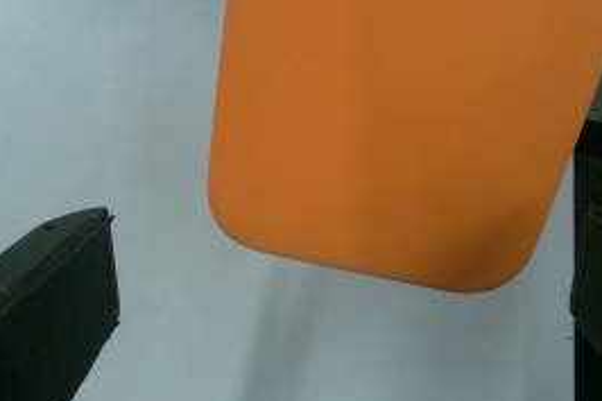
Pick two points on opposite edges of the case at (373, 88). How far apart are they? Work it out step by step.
Actual span ≈ 6.7 cm
Edge pixels: (221, 71), (587, 112)
Span in pixels = sqrt((587 - 221)^2 + (112 - 71)^2) = 368 px
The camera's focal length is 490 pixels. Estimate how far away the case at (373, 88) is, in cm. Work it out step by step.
Depth = focal length * actual span / span in pixels = 490 * 6.7 / 368 = 8.9 cm
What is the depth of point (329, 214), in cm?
10.0
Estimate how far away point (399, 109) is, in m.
0.091
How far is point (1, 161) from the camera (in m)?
0.214
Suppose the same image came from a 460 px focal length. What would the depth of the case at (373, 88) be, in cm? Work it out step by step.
Depth = focal length * actual span / span in pixels = 460 * 6.7 / 368 = 8.4 cm
